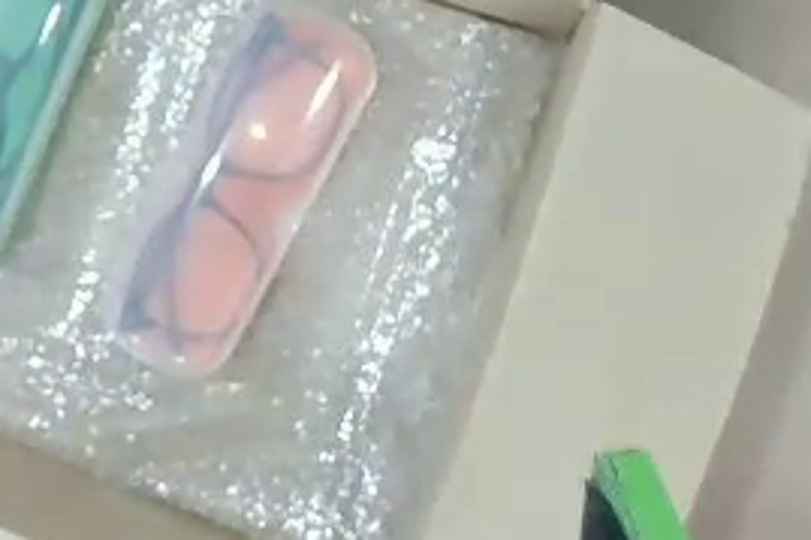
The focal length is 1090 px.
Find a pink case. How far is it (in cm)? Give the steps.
Pixel: (251, 182)
Opposite edges: (155, 357), (333, 21)
Apparent span = sqrt((333 - 155)**2 + (357 - 21)**2) = 380 px
Actual span ~ 16.8 cm
Depth = focal length * actual span / apparent span = 1090 * 16.8 / 380 = 48.2 cm
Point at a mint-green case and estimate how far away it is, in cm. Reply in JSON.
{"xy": [4, 85], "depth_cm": 49.0}
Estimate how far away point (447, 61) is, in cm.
45.8
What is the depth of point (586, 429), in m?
0.377
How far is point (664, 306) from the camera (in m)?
0.382
